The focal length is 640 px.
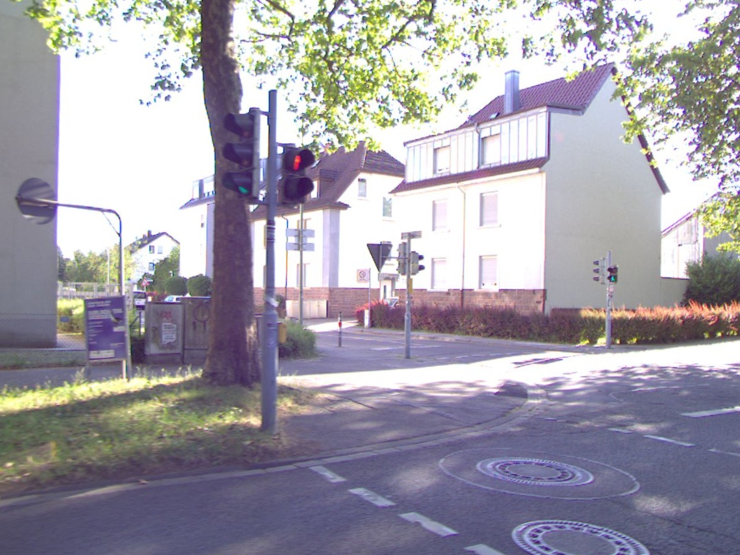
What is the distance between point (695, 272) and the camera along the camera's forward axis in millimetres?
38901

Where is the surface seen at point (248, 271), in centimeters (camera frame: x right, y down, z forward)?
(-167, -7, 859)

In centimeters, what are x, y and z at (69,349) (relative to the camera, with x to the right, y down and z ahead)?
(-705, 163, 1430)

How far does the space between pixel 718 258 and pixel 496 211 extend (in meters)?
14.4

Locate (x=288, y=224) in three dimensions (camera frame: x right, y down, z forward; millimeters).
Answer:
(-2516, -1560, 19419)

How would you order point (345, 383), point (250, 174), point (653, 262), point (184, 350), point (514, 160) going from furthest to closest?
point (653, 262), point (514, 160), point (184, 350), point (345, 383), point (250, 174)

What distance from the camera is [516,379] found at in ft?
41.7

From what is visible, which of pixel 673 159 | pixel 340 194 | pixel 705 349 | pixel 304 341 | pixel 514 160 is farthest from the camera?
pixel 340 194

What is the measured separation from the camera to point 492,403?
30.1 ft

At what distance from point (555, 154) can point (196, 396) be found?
26444mm

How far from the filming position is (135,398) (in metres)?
6.94

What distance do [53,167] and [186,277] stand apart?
38511mm

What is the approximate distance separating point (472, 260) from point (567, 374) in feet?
63.9

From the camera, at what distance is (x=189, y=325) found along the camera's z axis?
45.1 ft

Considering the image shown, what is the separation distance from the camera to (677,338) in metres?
24.8

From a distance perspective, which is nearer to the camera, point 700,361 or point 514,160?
point 700,361

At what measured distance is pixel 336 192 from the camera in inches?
1687

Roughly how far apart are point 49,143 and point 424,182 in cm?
2206

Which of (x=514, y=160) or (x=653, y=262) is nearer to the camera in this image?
(x=514, y=160)

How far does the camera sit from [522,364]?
15.7m

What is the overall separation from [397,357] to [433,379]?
185 inches

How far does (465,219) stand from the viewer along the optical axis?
109 ft
